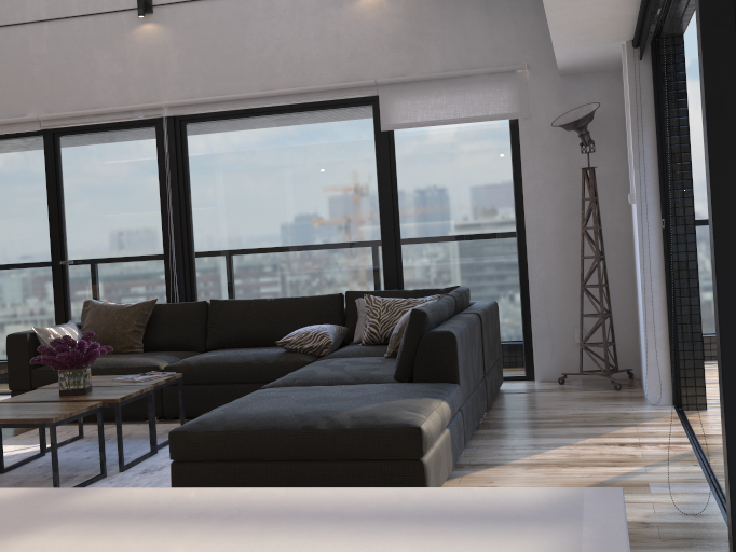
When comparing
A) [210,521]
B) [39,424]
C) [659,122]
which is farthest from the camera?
[659,122]

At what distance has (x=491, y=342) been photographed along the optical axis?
18.9 feet

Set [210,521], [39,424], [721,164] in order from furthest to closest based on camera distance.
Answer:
[39,424] → [721,164] → [210,521]

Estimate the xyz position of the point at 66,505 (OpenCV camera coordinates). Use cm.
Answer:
(-38, 29, 121)

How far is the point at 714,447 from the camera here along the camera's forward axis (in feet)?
14.6

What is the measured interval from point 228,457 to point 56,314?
424 centimetres

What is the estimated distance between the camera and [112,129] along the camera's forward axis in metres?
7.24

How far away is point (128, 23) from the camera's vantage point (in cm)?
710

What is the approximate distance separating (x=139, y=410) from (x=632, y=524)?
11.4ft

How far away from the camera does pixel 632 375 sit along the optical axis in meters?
6.34

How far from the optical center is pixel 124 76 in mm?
7126

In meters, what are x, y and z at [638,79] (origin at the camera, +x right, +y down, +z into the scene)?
(1.51, -1.10, 5.34)

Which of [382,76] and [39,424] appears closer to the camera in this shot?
[39,424]

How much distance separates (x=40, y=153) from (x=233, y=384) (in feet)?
9.46

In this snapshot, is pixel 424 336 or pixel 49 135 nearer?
pixel 424 336

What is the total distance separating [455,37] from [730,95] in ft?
12.9

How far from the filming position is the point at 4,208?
7.49 m

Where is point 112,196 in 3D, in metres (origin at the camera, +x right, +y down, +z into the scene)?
(-1.95, -0.61, 7.28)

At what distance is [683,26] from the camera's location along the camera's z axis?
504cm

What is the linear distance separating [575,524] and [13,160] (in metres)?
7.20

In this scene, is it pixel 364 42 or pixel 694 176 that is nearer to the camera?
pixel 364 42

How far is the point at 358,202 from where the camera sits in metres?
6.84

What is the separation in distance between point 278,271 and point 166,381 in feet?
6.62
